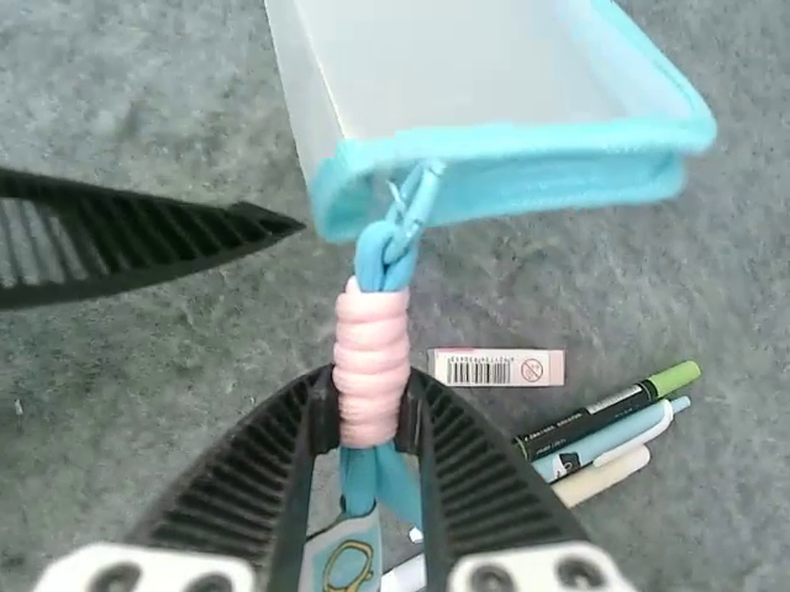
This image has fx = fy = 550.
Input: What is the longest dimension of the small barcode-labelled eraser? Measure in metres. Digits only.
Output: 0.061
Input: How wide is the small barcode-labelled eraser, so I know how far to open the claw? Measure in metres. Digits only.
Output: 0.016
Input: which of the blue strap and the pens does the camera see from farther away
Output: pens
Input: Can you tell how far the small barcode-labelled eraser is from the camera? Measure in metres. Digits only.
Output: 0.243
